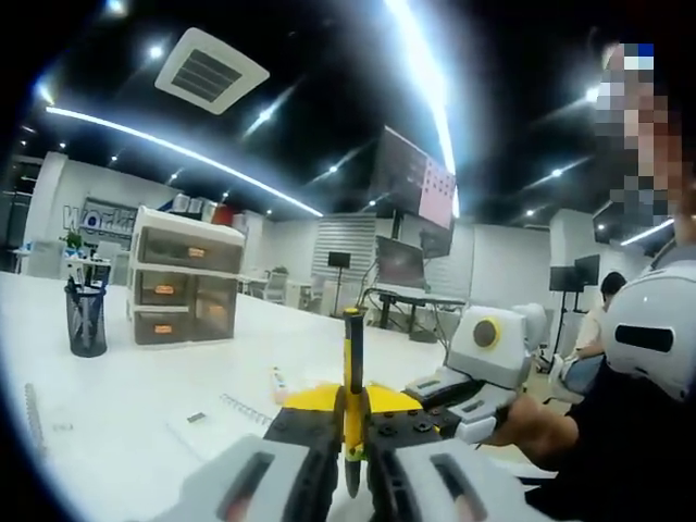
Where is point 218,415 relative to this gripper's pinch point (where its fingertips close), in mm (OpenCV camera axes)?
(-131, 87, 42)

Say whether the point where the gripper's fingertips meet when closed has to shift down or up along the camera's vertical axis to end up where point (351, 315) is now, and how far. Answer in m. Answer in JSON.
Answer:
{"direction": "up", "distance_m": 0.033}

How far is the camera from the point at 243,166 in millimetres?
3407

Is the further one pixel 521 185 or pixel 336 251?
pixel 336 251

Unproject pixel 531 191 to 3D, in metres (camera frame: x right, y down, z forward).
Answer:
(3.045, -1.439, 2.851)

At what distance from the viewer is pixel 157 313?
0.275 meters

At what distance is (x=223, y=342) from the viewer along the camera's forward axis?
0.405 metres

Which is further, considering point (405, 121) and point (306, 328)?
point (405, 121)

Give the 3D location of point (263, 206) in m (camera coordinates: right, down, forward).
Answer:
(-2.251, -1.762, 5.291)

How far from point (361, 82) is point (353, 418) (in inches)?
100.60

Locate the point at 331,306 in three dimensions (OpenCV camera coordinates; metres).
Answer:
(-0.491, 0.671, 5.091)

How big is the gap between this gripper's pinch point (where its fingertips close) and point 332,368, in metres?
0.266

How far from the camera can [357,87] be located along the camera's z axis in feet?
5.805

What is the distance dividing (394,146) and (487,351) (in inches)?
36.98

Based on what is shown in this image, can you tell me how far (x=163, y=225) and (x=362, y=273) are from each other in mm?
4880

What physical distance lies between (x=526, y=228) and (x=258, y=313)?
5.180 m

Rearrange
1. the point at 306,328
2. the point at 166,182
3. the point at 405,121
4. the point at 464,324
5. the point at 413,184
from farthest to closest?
the point at 166,182
the point at 405,121
the point at 413,184
the point at 306,328
the point at 464,324

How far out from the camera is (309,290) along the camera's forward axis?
463.2 centimetres

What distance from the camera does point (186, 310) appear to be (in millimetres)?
330

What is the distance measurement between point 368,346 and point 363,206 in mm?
4757

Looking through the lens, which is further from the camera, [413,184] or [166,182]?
[166,182]

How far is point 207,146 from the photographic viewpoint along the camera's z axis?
8.657 feet

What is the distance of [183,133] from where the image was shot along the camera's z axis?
2.182m

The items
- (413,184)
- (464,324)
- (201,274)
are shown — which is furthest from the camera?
(413,184)

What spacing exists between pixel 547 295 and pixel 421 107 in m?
4.153

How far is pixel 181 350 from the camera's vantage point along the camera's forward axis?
304 mm

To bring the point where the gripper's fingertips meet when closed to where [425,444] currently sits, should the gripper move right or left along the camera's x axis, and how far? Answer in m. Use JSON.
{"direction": "right", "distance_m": 0.024}
